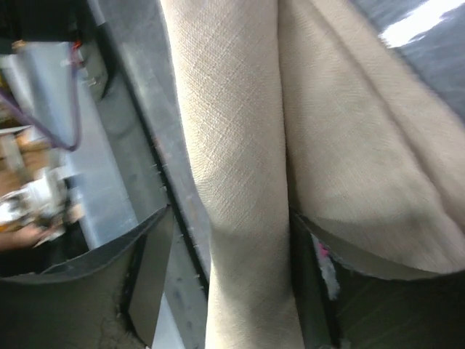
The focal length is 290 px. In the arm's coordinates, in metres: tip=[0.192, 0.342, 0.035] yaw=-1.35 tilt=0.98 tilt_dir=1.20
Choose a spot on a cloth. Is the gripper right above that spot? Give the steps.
Cloth: at (306, 116)
Spot straight below the gripper: (264, 199)
Error right in the image ≈ 0.024 m
Error up in the image ≈ 0.052 m
Image right, in the arm's axes = (cos(yaw), sin(yaw)) = (cos(-1.35), sin(-1.35)) = (0.219, -0.976)
Image up, in the arm's axes = (-sin(yaw), cos(yaw)) = (0.976, 0.219)
Move = error right × image right + error up × image up = 0.024 × (0.219, -0.976) + 0.052 × (0.976, 0.219) = (0.056, -0.012) m
New position = tip + move = (0.192, 0.342) + (0.056, -0.012) = (0.248, 0.330) m
Distance to move = √(0.056² + (-0.012)²) = 0.057 m
Lined up (within 0.02 m)? 0.057 ≥ 0.02, so no
